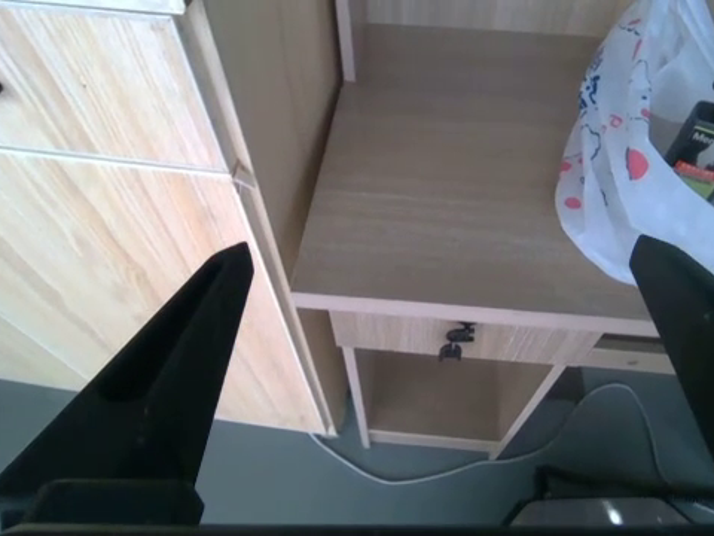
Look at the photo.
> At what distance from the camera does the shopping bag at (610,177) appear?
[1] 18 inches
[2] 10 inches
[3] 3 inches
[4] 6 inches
[1]
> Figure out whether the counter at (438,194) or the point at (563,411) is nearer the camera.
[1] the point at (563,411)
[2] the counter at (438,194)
[2]
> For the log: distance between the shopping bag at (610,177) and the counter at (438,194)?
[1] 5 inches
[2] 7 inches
[2]
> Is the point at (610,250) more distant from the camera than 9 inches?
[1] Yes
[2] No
[1]
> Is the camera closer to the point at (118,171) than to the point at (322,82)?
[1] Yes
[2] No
[1]
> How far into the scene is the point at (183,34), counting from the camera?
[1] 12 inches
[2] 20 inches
[1]
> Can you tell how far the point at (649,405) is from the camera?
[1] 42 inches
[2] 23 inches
[1]
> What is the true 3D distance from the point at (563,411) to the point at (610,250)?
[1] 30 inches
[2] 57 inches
[1]
